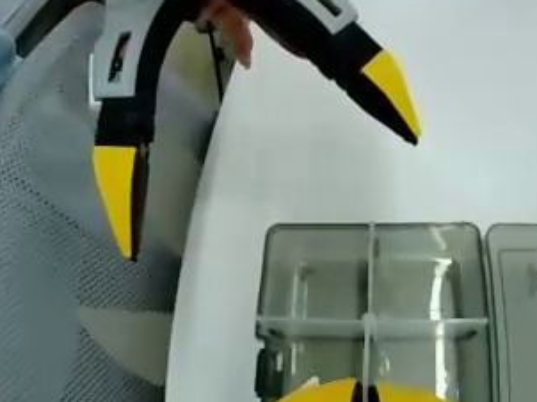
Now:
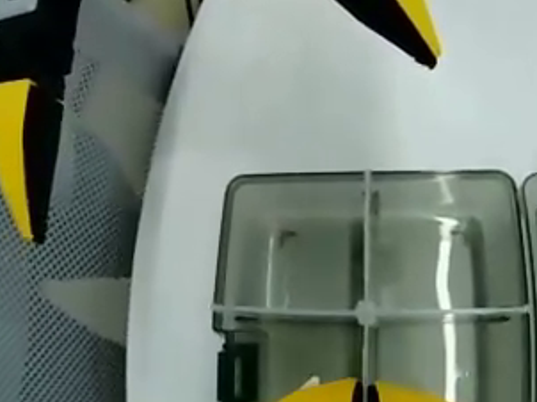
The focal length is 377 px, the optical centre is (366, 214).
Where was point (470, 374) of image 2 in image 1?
[453, 378]
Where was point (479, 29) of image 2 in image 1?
[464, 101]
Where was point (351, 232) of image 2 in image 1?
[358, 268]
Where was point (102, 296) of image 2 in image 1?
[144, 318]
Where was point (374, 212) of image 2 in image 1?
[376, 254]
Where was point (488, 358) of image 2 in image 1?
[464, 367]
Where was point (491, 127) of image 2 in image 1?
[471, 185]
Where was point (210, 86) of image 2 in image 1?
[243, 148]
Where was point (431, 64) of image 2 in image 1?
[414, 143]
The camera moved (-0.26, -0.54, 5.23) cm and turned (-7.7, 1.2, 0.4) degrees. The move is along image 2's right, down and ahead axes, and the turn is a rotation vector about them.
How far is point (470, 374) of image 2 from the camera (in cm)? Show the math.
Match in image 1: (453, 378)
Lens distortion: too large to triangulate
Estimated depth ≈ 15.7 cm
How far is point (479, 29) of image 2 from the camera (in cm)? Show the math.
Match in image 1: (464, 101)
Lens distortion: too large to triangulate
Estimated depth ≈ 22.2 cm
